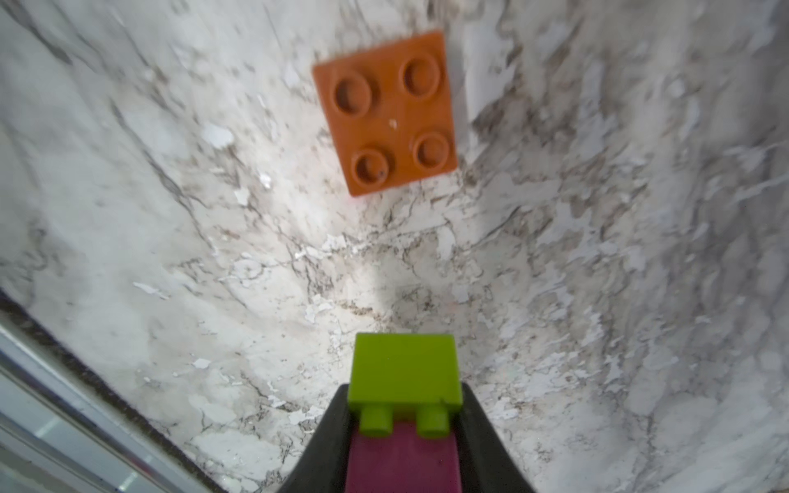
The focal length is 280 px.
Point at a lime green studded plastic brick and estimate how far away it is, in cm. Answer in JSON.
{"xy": [405, 368], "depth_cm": 8.1}
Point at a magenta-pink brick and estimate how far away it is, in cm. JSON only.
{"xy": [403, 457], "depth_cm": 7.5}
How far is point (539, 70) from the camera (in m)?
0.086
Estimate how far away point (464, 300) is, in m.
0.128
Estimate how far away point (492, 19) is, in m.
0.079
